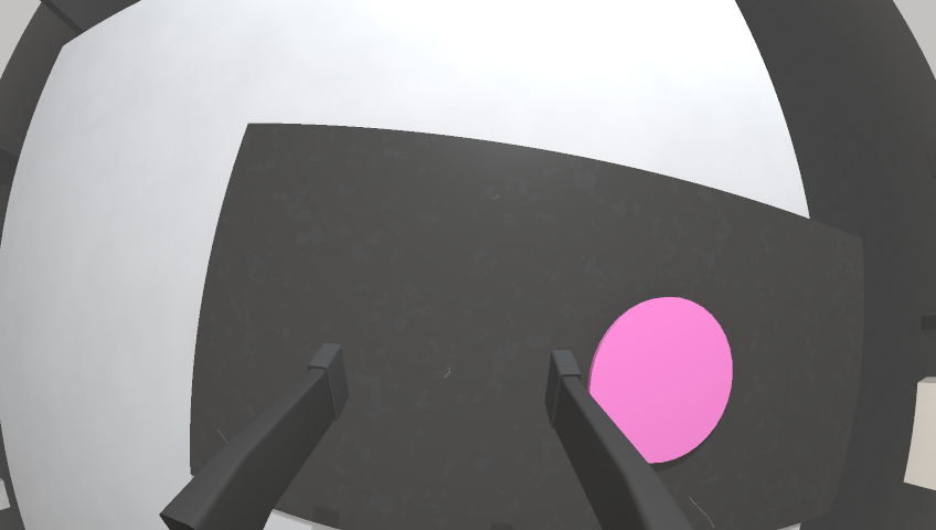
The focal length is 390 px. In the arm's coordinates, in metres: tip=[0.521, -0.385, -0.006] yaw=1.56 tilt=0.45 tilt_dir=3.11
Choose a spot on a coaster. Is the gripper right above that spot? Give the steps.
Coaster: pixel (663, 375)
Going straight down, the gripper lands at: (450, 364)
Offset right in the picture ≈ 0.118 m
Offset up in the picture ≈ -0.008 m
Picture right, in the arm's axes = (cos(yaw), sin(yaw)) = (cos(1.56), sin(1.56)) = (0.011, 1.000)
Picture up, in the arm's axes = (-sin(yaw), cos(yaw)) = (-1.000, 0.011)
Move = offset right × picture right + offset up × picture up = 0.118 × (0.011, 1.000) + (-0.008) × (-1.000, 0.011) = (0.009, 0.118) m
New position = tip + move = (0.521, -0.385) + (0.009, 0.118) = (0.530, -0.267) m
Length of the move = √(0.009² + 0.118²) = 0.118 m
Lined up (within 0.02 m)? 0.118 ≥ 0.02, so no
